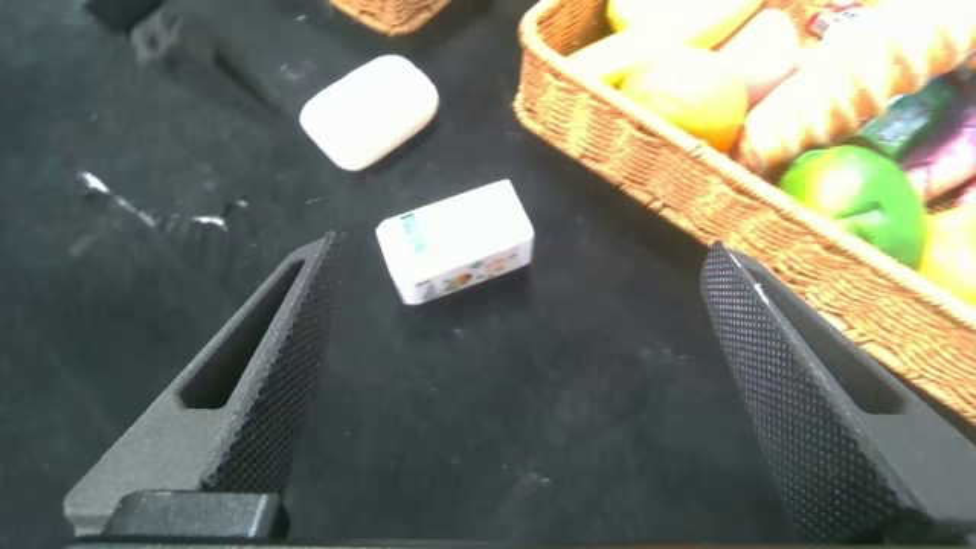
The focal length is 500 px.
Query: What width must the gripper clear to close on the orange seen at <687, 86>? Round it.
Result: 6 centimeters.
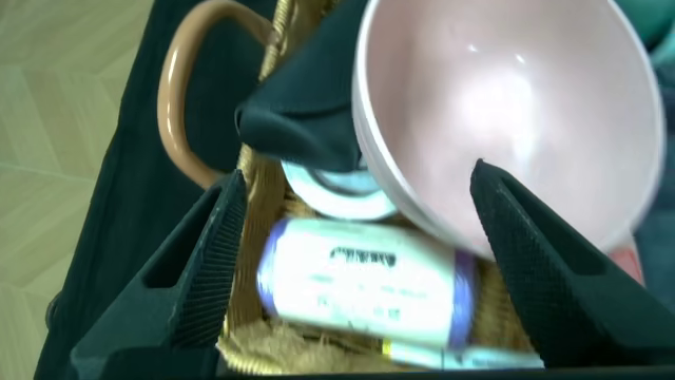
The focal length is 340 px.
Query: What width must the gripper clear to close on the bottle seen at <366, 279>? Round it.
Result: 6 centimeters.
